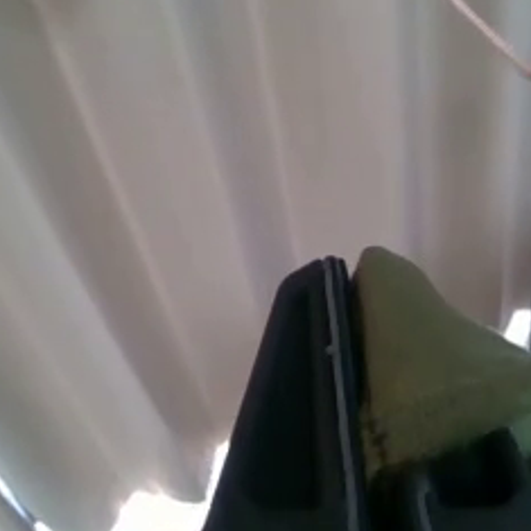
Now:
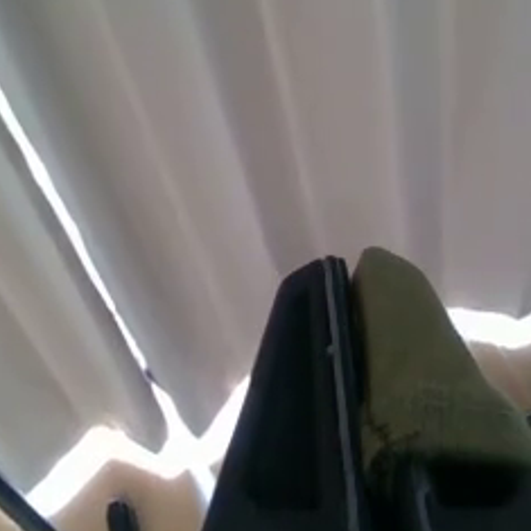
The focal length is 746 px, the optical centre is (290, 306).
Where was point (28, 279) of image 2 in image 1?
out of view
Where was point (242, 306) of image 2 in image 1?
[115, 428]
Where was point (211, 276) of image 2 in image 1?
[77, 404]
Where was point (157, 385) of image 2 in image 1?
[35, 519]
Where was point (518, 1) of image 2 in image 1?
[339, 116]
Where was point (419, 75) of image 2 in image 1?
[255, 192]
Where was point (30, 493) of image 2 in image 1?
out of view
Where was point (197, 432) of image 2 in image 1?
out of view
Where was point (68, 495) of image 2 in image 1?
out of view
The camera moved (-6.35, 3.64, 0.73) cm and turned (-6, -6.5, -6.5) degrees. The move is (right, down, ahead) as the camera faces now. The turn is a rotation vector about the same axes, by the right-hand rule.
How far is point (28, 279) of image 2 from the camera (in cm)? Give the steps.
Same point in image 1: out of view, so can't triangulate
Depth ≈ 87.2 cm
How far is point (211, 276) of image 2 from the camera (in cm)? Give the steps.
Same point in image 1: (77, 404)
Lens distortion: small
With the camera's turn undone = (77, 404) rotated by (6, 6.5, 6.5) degrees = (162, 305)
Disparity in x = 162 - 211 = -49 px
Pixels from centre = 162 - 290 = -128 px
Depth = (focal length * move right - pixels from centre * move ahead) / disparity = (746 * (-6.35) - (-128) * 0.73) / (-49) = (-4737.1 - (-93.44)) / (-49) = -4643.66 / (-49) = 94.8 cm
